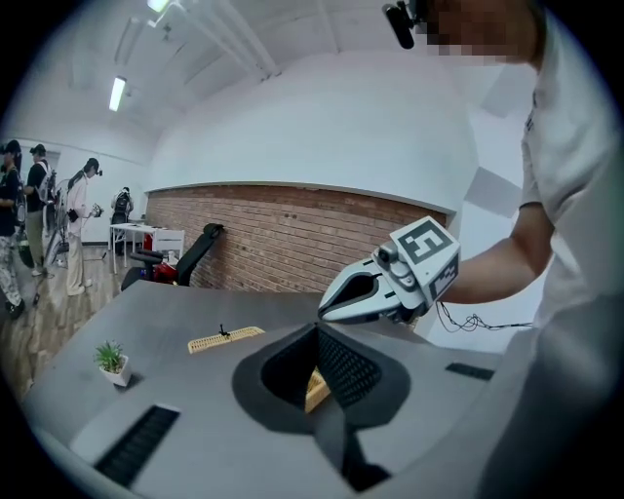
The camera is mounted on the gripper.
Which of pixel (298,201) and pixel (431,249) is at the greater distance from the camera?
Pixel (298,201)
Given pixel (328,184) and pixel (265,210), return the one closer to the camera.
Pixel (328,184)
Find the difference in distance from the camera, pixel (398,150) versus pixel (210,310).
28.8 cm
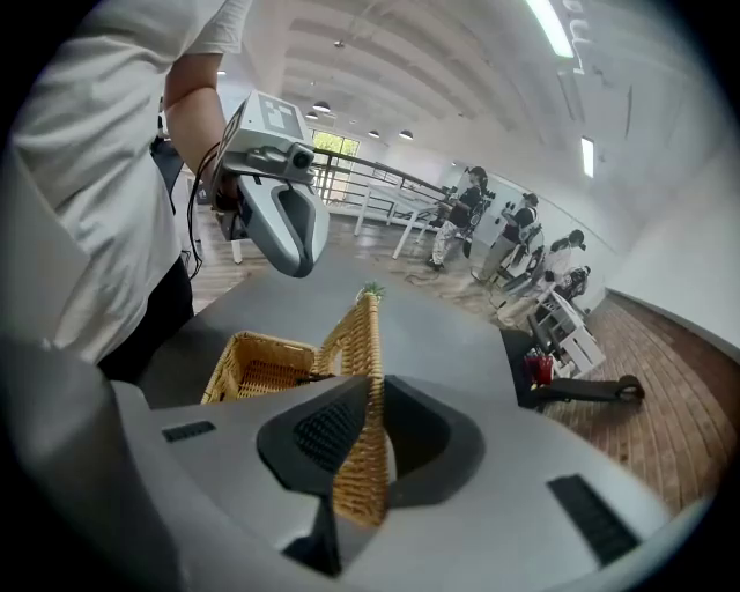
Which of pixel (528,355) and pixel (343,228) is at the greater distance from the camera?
Pixel (343,228)
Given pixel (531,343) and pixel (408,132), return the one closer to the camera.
Pixel (531,343)
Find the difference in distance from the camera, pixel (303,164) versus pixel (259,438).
11.3 cm
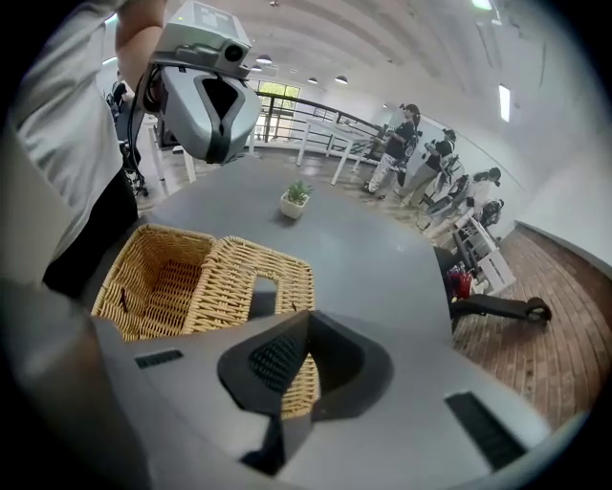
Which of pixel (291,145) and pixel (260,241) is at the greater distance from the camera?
Pixel (291,145)
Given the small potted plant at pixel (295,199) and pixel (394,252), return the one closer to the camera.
The small potted plant at pixel (295,199)
